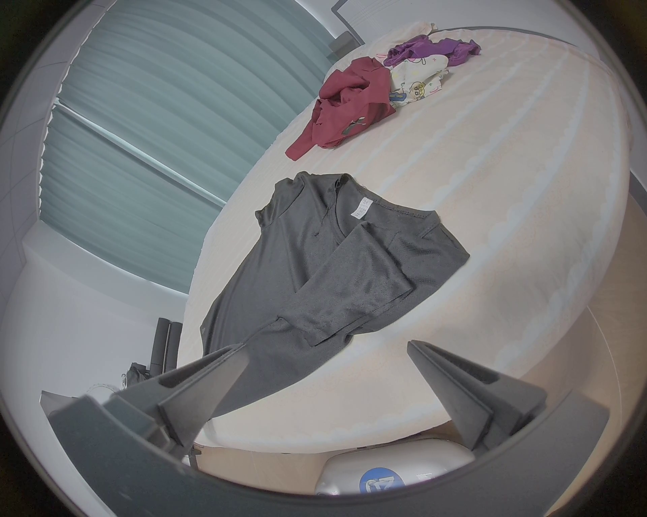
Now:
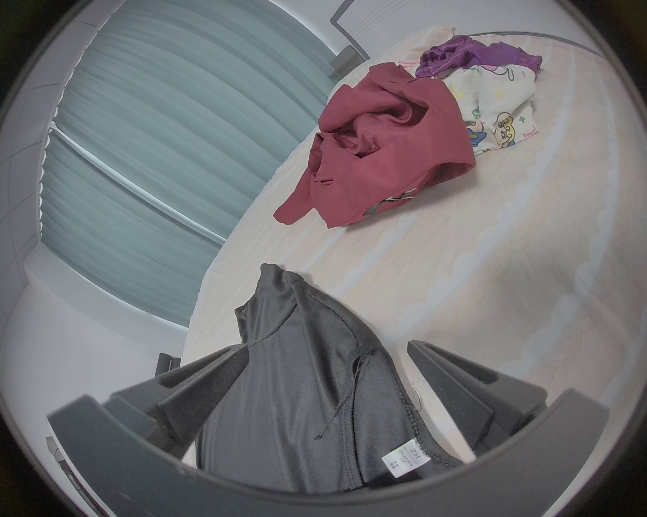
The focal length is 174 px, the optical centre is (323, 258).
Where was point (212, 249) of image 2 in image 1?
[213, 212]
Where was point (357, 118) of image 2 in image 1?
[342, 90]
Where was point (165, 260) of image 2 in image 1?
[167, 224]
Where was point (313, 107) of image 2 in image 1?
[311, 83]
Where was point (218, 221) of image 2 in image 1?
[219, 184]
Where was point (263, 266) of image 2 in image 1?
[277, 183]
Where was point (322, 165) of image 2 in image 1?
[321, 115]
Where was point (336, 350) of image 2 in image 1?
[327, 189]
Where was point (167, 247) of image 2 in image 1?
[169, 212]
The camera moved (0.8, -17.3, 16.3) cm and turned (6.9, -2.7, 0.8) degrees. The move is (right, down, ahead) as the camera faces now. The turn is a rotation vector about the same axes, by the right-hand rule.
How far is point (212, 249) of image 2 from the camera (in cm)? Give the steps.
In image 1: (213, 212)
Lens distortion: too large to triangulate
Depth ~ 151.7 cm
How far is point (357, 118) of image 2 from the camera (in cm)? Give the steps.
In image 1: (342, 90)
Lens distortion: too large to triangulate
Depth ~ 19.8 cm
